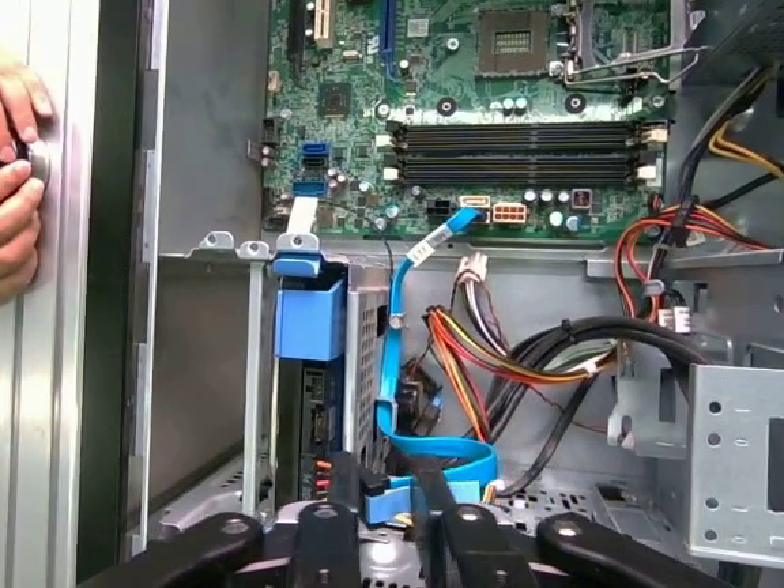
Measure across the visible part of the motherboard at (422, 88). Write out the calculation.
Real size ≈ 24.2 cm
Endpoints: (267, 88), (670, 88)
Size in pixels = 670 - 267 = 403 px
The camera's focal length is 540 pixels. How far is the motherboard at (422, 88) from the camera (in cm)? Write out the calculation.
Depth = focal length · real size / size in pixels = 540 · 24.2 / 403 = 32.4 cm
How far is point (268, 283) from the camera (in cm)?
21.8
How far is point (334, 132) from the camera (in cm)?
34.9
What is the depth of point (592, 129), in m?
0.305
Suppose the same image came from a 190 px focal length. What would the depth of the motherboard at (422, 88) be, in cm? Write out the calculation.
Depth = focal length · real size / size in pixels = 190 · 24.2 / 403 = 11.4 cm
